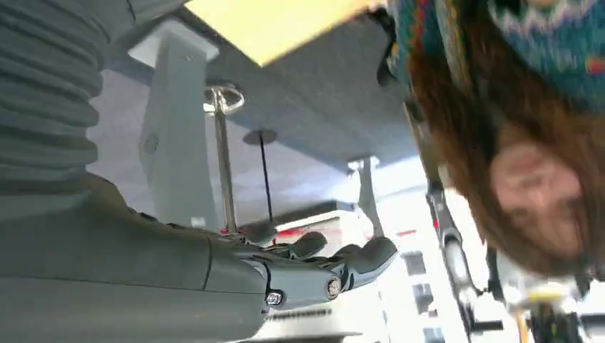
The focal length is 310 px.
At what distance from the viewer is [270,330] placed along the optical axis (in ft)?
13.865

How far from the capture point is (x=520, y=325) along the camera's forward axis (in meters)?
1.342

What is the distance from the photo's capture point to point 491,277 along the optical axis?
1.458 metres

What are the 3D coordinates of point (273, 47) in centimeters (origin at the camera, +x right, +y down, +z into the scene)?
(-4.8, -20.8, 50.8)

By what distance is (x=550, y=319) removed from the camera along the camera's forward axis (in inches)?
52.46

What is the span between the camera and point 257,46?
1.630 ft

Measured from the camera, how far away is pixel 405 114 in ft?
8.718

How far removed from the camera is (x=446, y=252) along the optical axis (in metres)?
1.550

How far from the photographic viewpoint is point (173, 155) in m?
1.176

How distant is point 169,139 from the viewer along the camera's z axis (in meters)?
1.186
